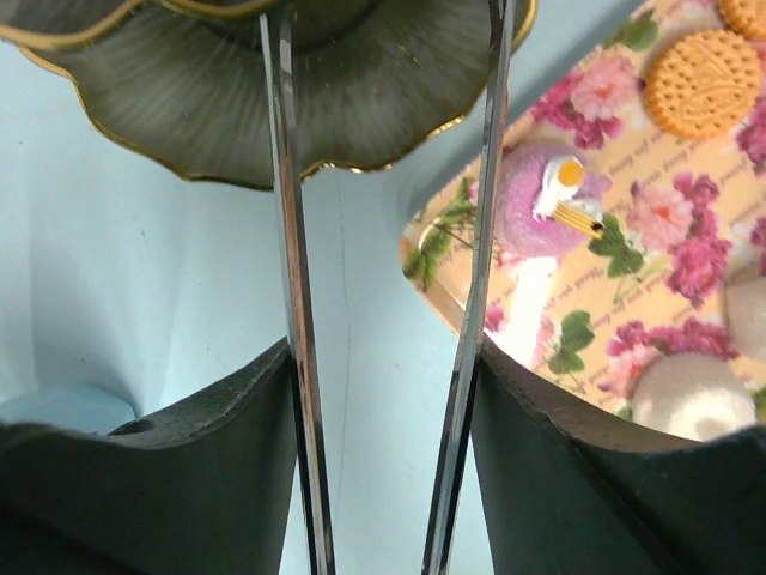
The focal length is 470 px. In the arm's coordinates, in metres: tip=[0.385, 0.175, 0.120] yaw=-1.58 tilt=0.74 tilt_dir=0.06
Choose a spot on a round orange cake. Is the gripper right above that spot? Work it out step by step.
Round orange cake: at (710, 77)
Going straight down, the gripper lands at: (399, 292)
Error right in the image ≈ 0.142 m
Error up in the image ≈ 0.101 m
Image right, in the arm's axes = (cos(yaw), sin(yaw)) = (cos(-1.58), sin(-1.58)) = (-0.009, -1.000)
Image up, in the arm's axes = (-sin(yaw), cos(yaw)) = (1.000, -0.009)
Move = error right * image right + error up * image up = 0.142 * (-0.009, -1.000) + 0.101 * (1.000, -0.009) = (0.100, -0.143) m
Target = tip + move = (0.385, 0.175) + (0.100, -0.143) = (0.485, 0.032) m
Length of the move = sqrt(0.100^2 + (-0.143)^2) = 0.174 m
Lined up (within 0.02 m)? 0.174 >= 0.02, so no
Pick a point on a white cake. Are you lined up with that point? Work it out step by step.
White cake: at (688, 394)
Going straight down, the gripper lands at: (399, 292)
Error right in the image ≈ 0.142 m
Error up in the image ≈ -0.047 m
Image right, in the arm's axes = (cos(yaw), sin(yaw)) = (cos(-1.58), sin(-1.58)) = (-0.009, -1.000)
Image up, in the arm's axes = (-sin(yaw), cos(yaw)) = (1.000, -0.009)
Move = error right * image right + error up * image up = 0.142 * (-0.009, -1.000) + (-0.047) * (1.000, -0.009) = (-0.048, -0.142) m
Target = tip + move = (0.385, 0.175) + (-0.048, -0.142) = (0.337, 0.033) m
Length of the move = sqrt((-0.048)^2 + (-0.142)^2) = 0.150 m
Lined up (within 0.02 m)? 0.150 >= 0.02, so no
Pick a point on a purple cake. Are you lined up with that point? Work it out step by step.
Purple cake: at (537, 223)
Going straight down, the gripper lands at: (399, 292)
Error right in the image ≈ 0.064 m
Error up in the image ≈ 0.037 m
Image right, in the arm's axes = (cos(yaw), sin(yaw)) = (cos(-1.58), sin(-1.58)) = (-0.009, -1.000)
Image up, in the arm's axes = (-sin(yaw), cos(yaw)) = (1.000, -0.009)
Move = error right * image right + error up * image up = 0.064 * (-0.009, -1.000) + 0.037 * (1.000, -0.009) = (0.036, -0.064) m
Target = tip + move = (0.385, 0.175) + (0.036, -0.064) = (0.421, 0.111) m
Length of the move = sqrt(0.036^2 + (-0.064)^2) = 0.073 m
Lined up (within 0.02 m)? 0.073 >= 0.02, so no
